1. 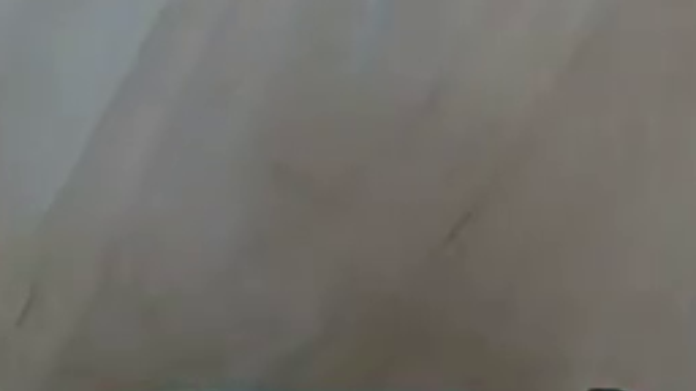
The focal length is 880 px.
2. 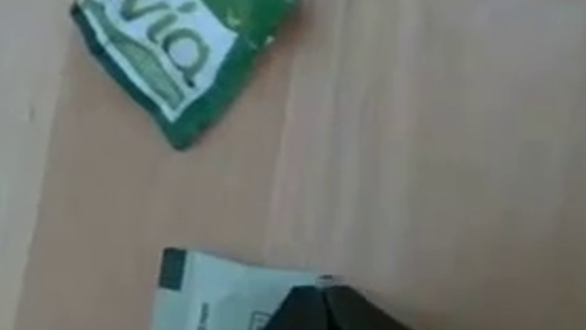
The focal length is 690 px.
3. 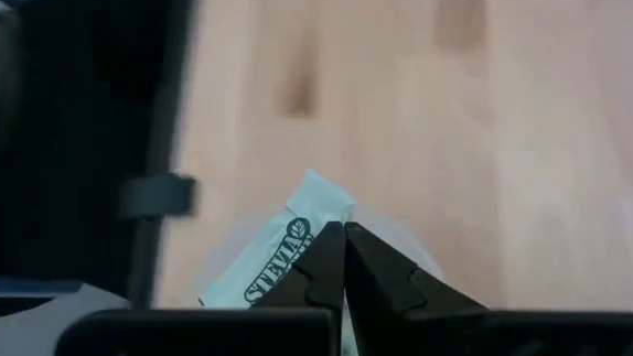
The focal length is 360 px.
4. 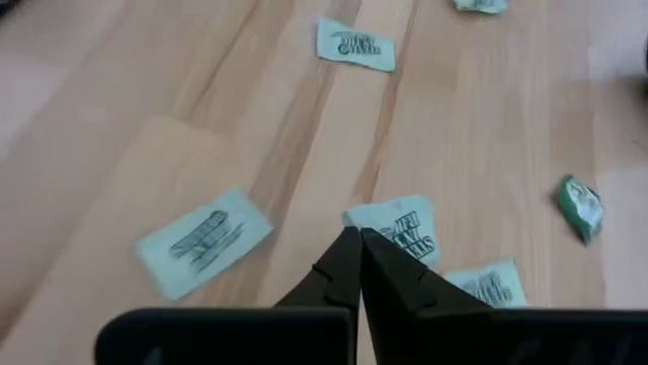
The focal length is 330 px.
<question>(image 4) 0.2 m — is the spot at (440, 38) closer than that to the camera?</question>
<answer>No.</answer>
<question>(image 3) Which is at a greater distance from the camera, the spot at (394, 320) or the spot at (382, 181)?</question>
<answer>The spot at (382, 181).</answer>
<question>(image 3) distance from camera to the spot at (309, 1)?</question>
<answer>0.226 m.</answer>
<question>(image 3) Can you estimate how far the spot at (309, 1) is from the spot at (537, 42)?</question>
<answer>0.132 m.</answer>
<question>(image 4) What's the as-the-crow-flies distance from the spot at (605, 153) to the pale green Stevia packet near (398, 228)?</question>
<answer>0.225 m.</answer>
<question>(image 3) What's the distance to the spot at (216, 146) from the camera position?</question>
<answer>0.222 m.</answer>
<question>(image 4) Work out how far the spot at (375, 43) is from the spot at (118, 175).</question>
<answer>0.196 m.</answer>
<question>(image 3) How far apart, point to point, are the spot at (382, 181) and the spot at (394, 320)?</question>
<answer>0.130 m.</answer>
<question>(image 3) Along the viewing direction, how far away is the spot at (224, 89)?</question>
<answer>0.229 m.</answer>
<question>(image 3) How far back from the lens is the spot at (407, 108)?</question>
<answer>0.193 m.</answer>
